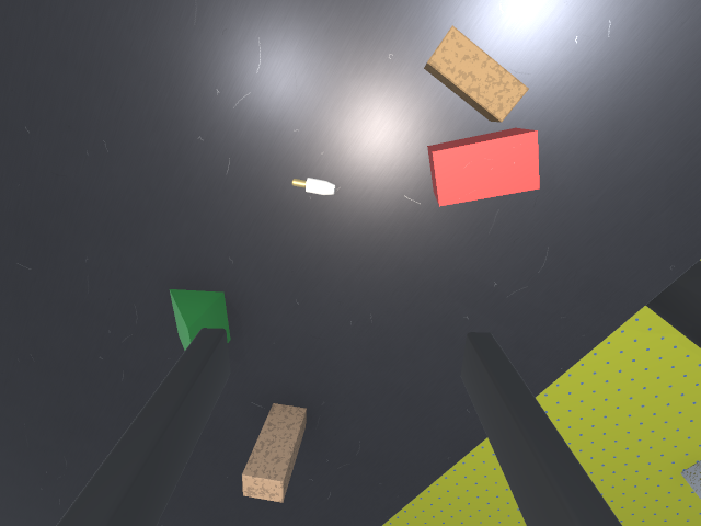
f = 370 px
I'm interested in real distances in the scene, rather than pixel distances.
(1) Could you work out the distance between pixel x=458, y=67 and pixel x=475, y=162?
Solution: ~2.1 inches
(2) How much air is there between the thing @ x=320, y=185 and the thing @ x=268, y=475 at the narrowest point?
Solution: ~8.3 inches
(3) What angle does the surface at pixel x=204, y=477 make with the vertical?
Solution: ~90 deg
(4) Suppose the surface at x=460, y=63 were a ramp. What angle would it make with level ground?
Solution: ~0 deg
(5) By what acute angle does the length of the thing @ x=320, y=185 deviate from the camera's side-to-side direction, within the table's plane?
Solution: ~9 deg
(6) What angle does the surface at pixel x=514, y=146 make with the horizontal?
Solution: ~0 deg
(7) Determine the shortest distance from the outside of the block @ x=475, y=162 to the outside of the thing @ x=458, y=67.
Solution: ~0.3 inches
